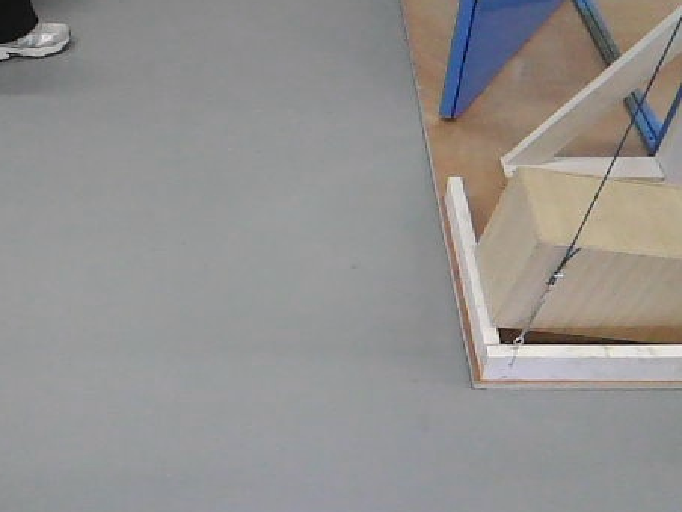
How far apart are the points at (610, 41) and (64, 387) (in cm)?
196.0
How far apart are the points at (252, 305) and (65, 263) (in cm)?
47.2
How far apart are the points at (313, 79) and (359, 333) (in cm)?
102.4
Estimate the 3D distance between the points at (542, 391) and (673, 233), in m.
0.393
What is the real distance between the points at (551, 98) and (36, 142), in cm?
148.2
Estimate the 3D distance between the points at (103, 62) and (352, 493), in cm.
161.8
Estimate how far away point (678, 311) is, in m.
1.472
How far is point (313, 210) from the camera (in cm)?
187.4
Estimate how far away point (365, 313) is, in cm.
165.7
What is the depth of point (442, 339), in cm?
161.0
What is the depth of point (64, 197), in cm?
194.5
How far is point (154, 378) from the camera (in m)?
1.549
